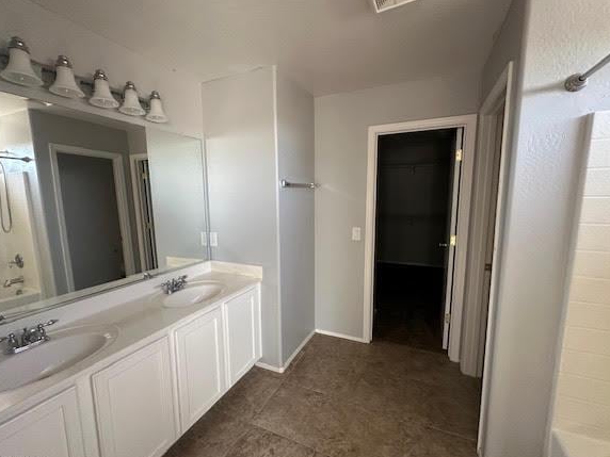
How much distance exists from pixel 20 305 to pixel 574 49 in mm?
2767

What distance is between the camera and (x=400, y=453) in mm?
1574

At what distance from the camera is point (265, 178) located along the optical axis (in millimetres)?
2101

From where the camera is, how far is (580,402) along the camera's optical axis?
1.27 m

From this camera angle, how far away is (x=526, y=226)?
1.28m

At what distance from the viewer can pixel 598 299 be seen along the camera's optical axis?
1211 millimetres

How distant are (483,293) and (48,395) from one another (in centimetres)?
265

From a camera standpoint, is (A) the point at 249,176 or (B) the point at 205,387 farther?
(A) the point at 249,176

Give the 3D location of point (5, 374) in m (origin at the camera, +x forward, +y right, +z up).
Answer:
(1.09, -1.27, -0.62)

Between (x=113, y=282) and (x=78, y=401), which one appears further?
(x=113, y=282)

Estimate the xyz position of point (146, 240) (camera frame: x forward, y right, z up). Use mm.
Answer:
(1936, -1166, -88)

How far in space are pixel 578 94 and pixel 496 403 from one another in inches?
58.4

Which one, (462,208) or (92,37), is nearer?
(92,37)

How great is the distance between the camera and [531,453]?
136 centimetres

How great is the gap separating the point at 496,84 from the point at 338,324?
7.77 feet

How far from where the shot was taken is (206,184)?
2.34 m

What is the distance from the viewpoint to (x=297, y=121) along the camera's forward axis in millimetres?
2357

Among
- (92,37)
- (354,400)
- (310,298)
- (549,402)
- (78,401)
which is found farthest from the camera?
(310,298)

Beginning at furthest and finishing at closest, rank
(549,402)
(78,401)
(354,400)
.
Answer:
(354,400)
(549,402)
(78,401)

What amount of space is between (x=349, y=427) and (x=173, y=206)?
2054 mm

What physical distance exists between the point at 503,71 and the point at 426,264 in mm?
4635

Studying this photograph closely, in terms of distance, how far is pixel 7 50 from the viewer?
1225 mm

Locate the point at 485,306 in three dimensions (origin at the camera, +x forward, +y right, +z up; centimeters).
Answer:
(217, 142, -62)
